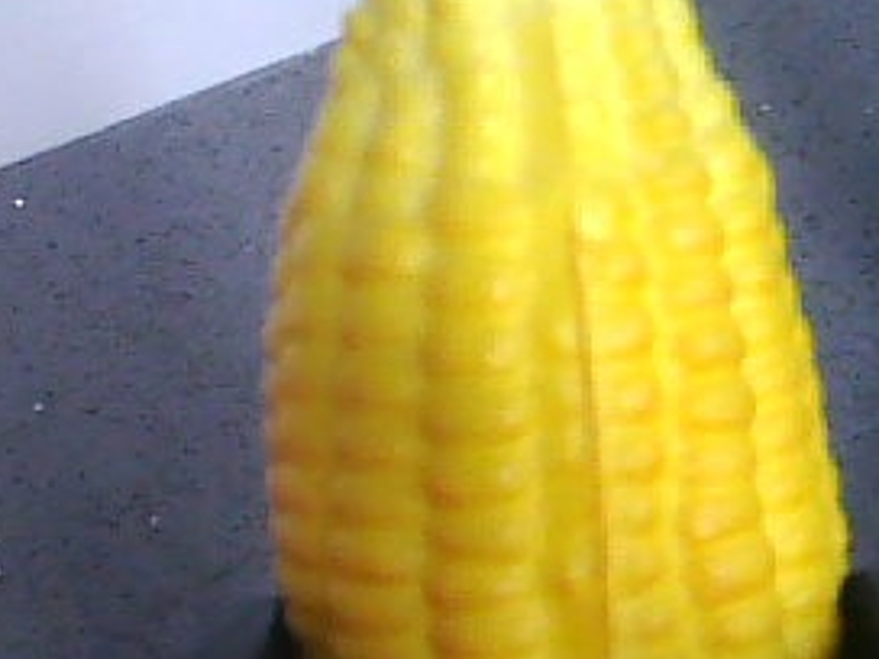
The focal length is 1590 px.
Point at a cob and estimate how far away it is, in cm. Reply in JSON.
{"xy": [560, 528], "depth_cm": 9.7}
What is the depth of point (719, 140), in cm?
10.6
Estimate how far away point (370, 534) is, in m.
0.100
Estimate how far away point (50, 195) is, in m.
0.563
